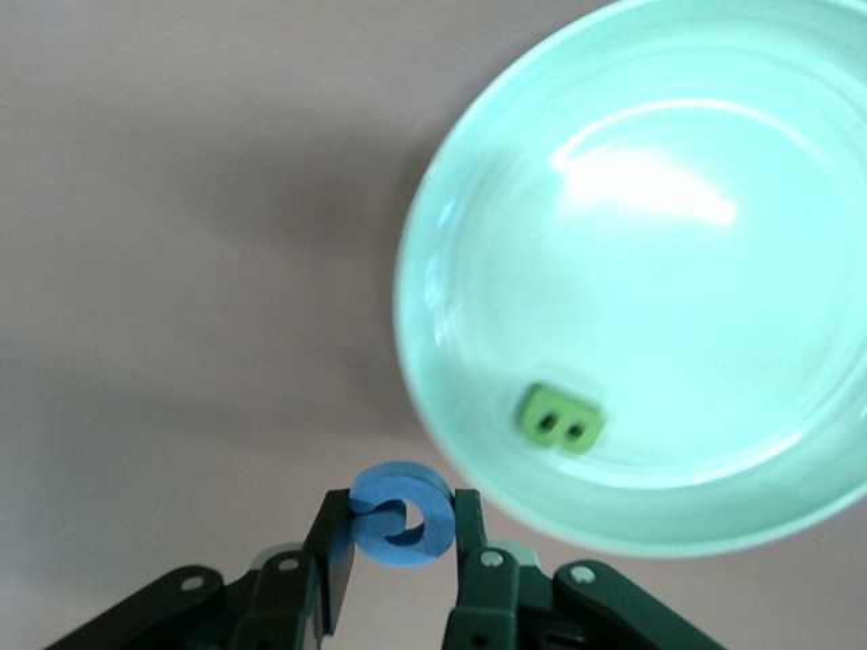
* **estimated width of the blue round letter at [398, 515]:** 2.8 centimetres
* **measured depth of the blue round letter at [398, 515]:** 14.9 centimetres
